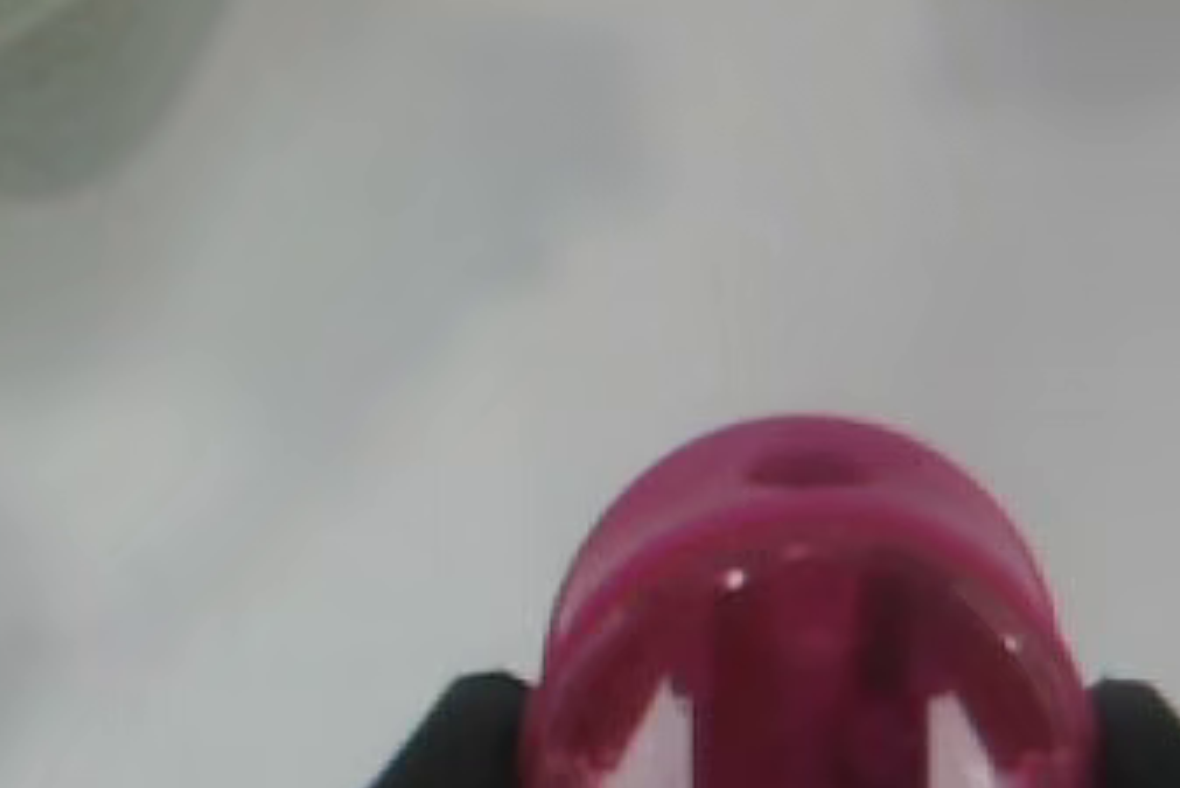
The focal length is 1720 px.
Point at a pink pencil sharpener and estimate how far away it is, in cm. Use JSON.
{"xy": [814, 733], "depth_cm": 10.3}
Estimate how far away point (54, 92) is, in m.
0.22
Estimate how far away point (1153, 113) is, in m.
0.23
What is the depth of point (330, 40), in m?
0.22
